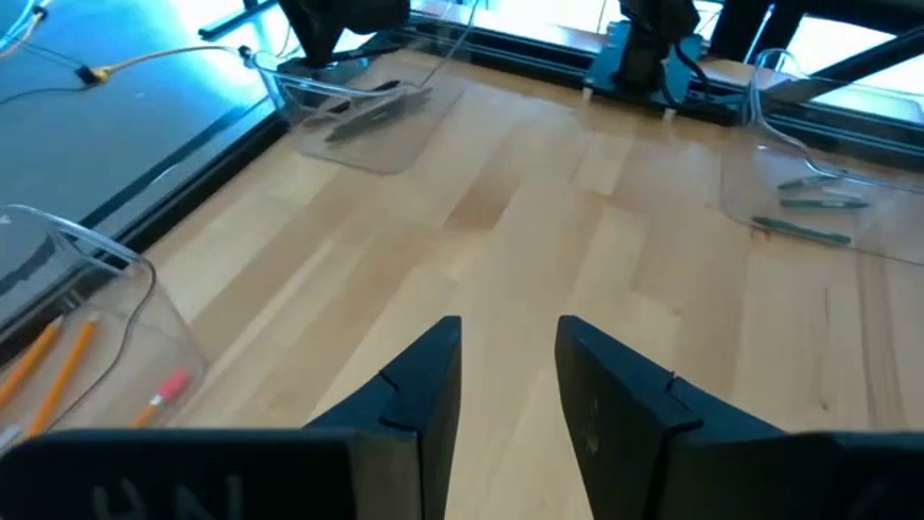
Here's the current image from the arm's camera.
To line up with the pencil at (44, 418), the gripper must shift left.
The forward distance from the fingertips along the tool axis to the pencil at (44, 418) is 18.2 centimetres.
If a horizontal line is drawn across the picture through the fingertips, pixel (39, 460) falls below it.
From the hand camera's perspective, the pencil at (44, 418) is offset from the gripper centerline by 16.6 centimetres down.
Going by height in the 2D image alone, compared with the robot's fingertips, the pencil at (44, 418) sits lower.
